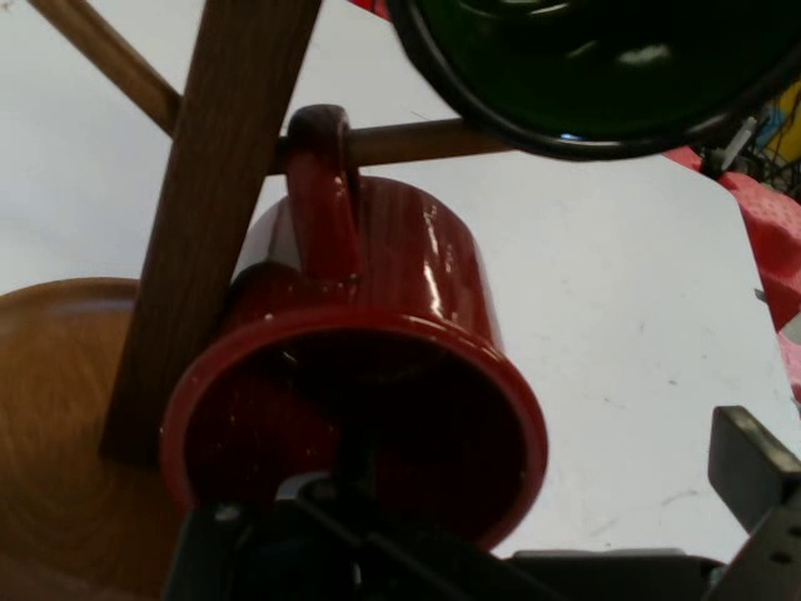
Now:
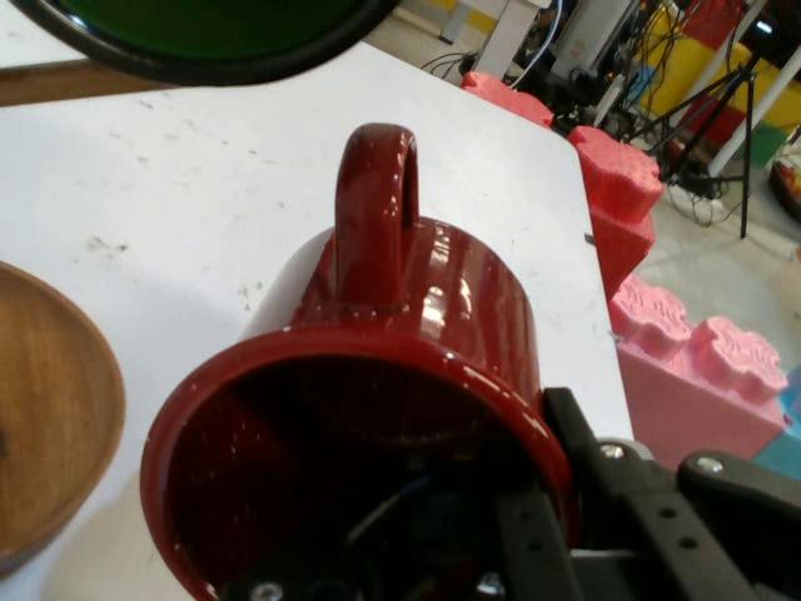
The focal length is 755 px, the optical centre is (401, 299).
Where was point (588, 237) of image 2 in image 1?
[759, 292]
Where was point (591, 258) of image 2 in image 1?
[764, 316]
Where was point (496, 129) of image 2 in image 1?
[653, 175]
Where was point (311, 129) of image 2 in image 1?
[474, 172]
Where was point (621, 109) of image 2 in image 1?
[750, 153]
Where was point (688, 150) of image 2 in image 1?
out of view
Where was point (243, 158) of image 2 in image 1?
hidden
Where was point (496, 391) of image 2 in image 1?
moved
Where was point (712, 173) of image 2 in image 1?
out of view
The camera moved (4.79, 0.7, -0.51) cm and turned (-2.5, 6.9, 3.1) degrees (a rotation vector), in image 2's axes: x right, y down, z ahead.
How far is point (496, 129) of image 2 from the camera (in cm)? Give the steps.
Same point in image 1: (653, 175)
Lens distortion: small
Without the rotation = (653, 175) rotated by (2.5, -6.9, -3.1) degrees = (549, 135)
Shift in x = 549 − 496 = 53 px
Pixels from centre = 549 − 401 = 148 px
Depth = (focal length × move right − pixels from centre × move ahead) / shift = (755 × 4.79 − 148 × (-0.51)) / 53 = (3616.45 − (-75.48)) / 53 = 3691.93 / 53 = 69.7 cm
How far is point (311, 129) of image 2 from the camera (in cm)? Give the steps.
Same point in image 1: (474, 172)
Lens distortion: small
Without the rotation = (474, 172) rotated by (2.5, -6.9, -3.1) degrees = (375, 137)
Shift in x = 375 − 311 = 64 px
Pixels from centre = 375 − 401 = -26 px
Depth = (focal length × move right − pixels from centre × move ahead) / shift = (755 × 4.79 − (-26) × (-0.51)) / 64 = (3616.45 − 13.26) / 64 = 3603.19 / 64 = 56.3 cm
